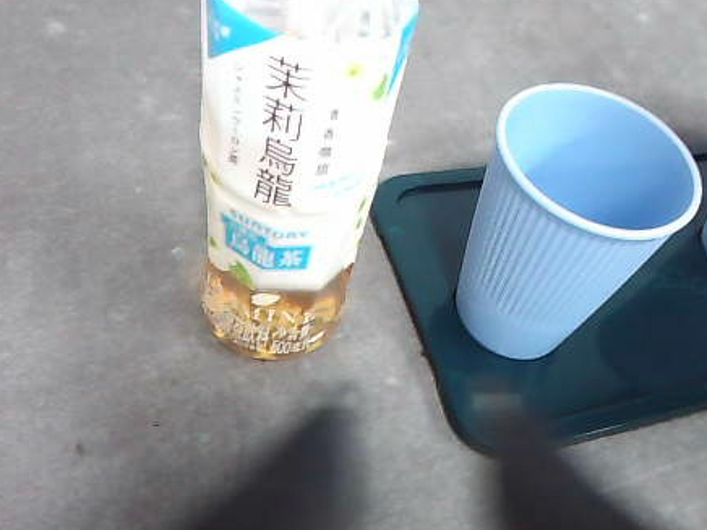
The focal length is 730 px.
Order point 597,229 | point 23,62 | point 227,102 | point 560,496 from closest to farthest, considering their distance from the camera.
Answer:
point 560,496 → point 227,102 → point 597,229 → point 23,62

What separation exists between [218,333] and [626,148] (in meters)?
0.194

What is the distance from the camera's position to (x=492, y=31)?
0.512 m

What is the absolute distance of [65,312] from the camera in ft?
1.079

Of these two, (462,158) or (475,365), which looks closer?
(475,365)

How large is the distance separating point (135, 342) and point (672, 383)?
249 mm

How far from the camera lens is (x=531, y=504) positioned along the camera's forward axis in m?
0.090

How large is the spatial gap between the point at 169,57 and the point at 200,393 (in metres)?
0.220

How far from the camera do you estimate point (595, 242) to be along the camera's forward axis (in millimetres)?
258

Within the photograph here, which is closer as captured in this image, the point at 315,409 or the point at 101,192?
the point at 315,409

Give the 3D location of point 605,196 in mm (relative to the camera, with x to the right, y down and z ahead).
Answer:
(115, -31, 326)

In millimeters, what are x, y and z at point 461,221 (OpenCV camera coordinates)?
(58, -24, 392)

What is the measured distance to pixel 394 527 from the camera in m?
0.294

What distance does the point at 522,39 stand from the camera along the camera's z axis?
20.17 inches

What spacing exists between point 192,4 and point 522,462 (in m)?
0.444

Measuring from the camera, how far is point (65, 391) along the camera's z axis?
12.14 inches

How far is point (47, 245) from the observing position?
1.143 ft

